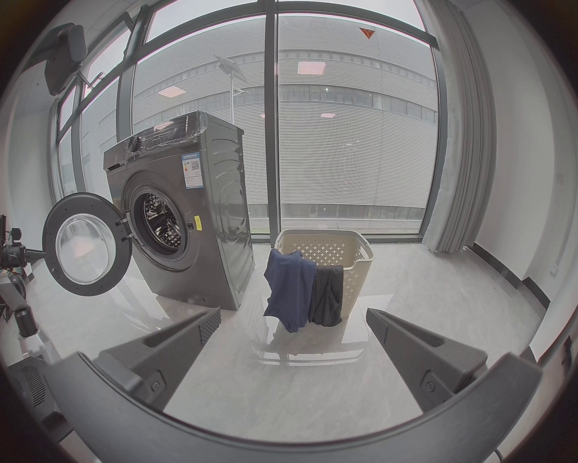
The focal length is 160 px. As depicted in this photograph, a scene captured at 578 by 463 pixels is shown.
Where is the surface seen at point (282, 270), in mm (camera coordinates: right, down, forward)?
(-22, 131, 504)

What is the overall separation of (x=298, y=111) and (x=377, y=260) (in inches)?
48.53

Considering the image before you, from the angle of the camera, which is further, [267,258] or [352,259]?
[267,258]

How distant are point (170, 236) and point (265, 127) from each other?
33.54 inches

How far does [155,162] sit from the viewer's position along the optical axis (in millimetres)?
401

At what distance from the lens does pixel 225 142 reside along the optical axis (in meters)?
0.529

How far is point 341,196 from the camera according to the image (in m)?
1.219

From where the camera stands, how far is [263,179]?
1148mm

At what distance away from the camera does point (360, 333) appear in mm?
574

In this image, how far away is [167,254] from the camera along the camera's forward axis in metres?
0.588

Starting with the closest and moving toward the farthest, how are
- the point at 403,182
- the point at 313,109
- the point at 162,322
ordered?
the point at 162,322
the point at 313,109
the point at 403,182

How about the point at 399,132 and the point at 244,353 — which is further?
the point at 399,132

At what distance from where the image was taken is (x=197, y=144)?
38.0cm

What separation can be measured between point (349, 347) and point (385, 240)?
3.500 ft

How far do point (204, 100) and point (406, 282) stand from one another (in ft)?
6.319

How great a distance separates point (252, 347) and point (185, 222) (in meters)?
0.558

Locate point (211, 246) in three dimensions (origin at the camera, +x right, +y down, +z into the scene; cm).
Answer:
(-28.1, 5.7, 52.7)

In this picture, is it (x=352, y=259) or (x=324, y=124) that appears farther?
(x=324, y=124)

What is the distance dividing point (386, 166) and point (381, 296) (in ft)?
3.258

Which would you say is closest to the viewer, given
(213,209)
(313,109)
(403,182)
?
(213,209)

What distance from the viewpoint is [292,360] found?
487 mm

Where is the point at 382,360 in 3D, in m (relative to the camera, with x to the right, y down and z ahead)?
(0.364, 0.508, 0.443)

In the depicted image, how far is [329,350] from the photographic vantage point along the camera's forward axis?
51.9 cm
